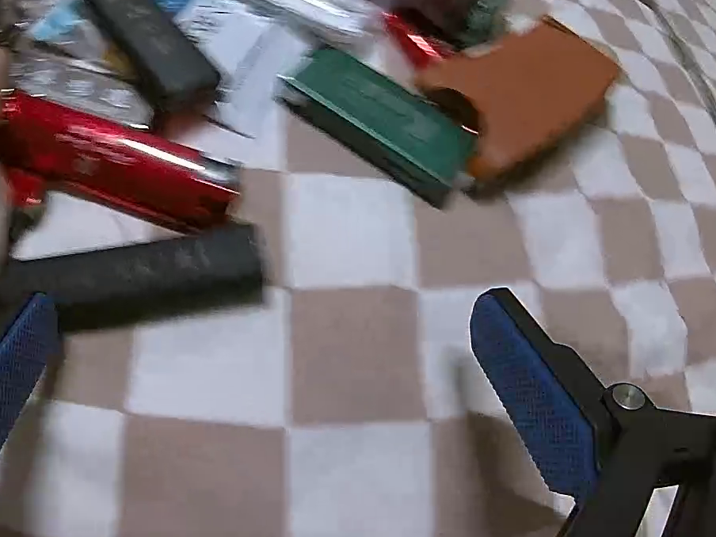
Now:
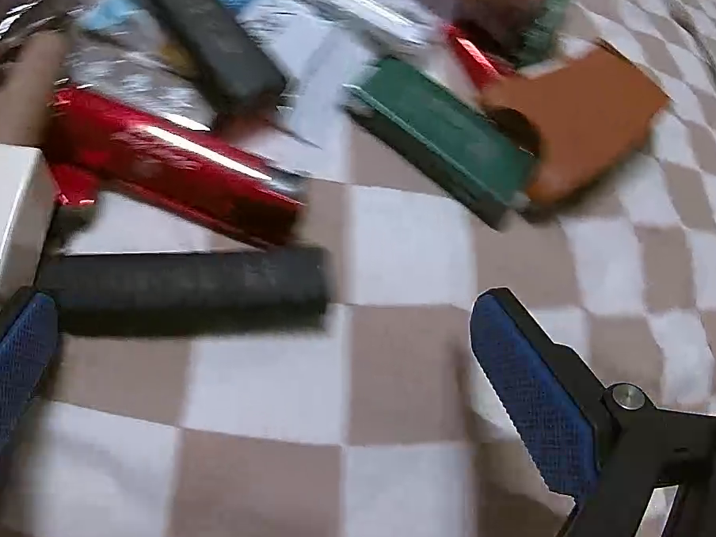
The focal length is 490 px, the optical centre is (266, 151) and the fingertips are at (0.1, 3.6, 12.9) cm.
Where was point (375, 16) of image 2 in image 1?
[311, 8]
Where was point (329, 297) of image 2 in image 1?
[265, 281]
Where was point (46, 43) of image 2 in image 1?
out of view
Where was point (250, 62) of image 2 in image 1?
[185, 61]
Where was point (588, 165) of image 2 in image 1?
[534, 139]
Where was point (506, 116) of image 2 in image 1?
[445, 96]
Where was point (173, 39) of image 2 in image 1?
[113, 45]
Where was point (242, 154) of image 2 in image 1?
[179, 148]
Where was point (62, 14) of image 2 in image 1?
[9, 27]
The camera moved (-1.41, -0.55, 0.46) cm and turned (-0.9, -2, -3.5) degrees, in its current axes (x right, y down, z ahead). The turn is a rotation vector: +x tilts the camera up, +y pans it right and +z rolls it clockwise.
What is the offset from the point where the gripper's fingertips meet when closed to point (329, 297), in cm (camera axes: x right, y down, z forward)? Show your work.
In image 1: (265, 281)
Lens distortion: small
With the camera's turn undone = (265, 281) rotated by (0.9, 2, 3.5) degrees = (274, 273)
Parallax in x = 274 - 329 = -55 px
Pixels from centre = 274 - 266 = 8 px
Depth = (focal length · move right - pixels from centre · move ahead) / parallax = (490 · (-1.41) - 8 · 0.46) / (-55) = (-690.9 - 3.68) / (-55) = -694.58 / (-55) = 12.6 cm
Right of the camera ≈ 1.7 cm
Down from the camera ≈ 3.9 cm
Offset = (right, down, depth) - fingertips = (1.7, 3.9, 12.6) - (0.1, 3.6, 12.9) = (1.6, 0.3, -0.3) cm
If I closed now, would that point be between the fingertips? yes
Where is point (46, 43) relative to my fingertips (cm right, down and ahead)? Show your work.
In image 1: out of view, so can't triangulate
Estimated depth ≈ 13.9 cm
Right of the camera ≈ -6.9 cm
Down from the camera ≈ -3.4 cm
Offset = (right, down, depth) - fingertips = (-6.9, -3.4, 13.9) - (0.1, 3.6, 12.9) = (-7.0, -7.0, 1.0) cm
If I closed now, would that point be between the fingertips? no
